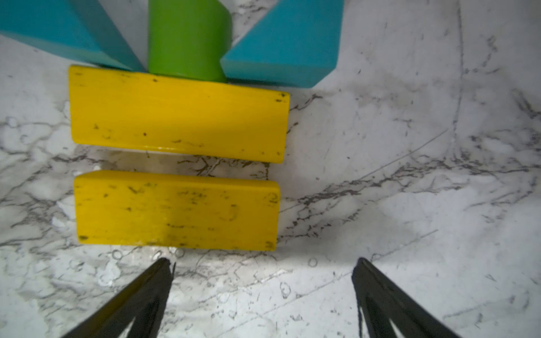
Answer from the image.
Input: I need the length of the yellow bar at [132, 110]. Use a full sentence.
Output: In real life, the yellow bar at [132, 110] is about 8.8cm long.
